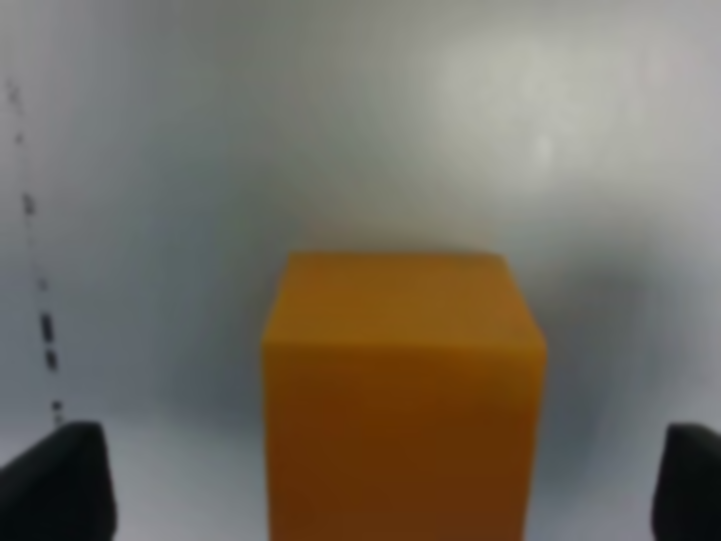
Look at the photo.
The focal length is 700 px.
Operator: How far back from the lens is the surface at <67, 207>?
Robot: 0.178 metres.
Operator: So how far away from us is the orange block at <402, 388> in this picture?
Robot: 0.135 metres.
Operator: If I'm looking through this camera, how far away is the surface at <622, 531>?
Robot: 0.204 metres.
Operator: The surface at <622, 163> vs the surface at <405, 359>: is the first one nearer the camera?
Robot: No.
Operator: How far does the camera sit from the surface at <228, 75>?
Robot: 0.166 metres.
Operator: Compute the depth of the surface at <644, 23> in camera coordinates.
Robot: 0.158 metres.
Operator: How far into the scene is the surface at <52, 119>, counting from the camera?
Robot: 0.171 metres.
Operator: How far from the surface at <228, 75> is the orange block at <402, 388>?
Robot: 0.084 metres.
